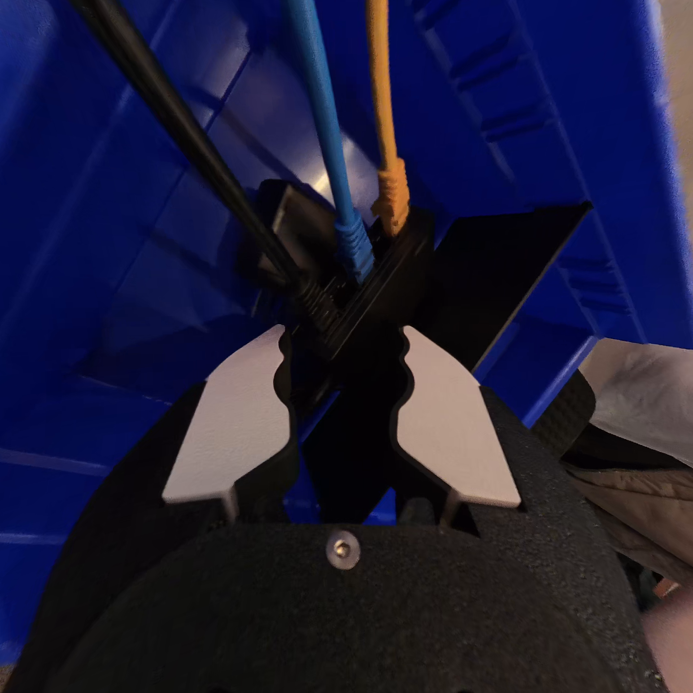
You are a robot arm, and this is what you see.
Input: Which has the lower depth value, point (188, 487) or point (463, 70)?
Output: point (188, 487)
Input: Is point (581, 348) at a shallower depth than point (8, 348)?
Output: no
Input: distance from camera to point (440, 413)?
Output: 8.2 cm
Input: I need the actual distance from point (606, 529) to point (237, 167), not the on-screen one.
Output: 84.4 cm
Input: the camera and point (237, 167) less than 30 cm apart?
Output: yes
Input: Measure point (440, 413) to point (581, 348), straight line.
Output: 20.8 cm
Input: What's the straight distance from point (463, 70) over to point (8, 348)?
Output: 16.1 cm
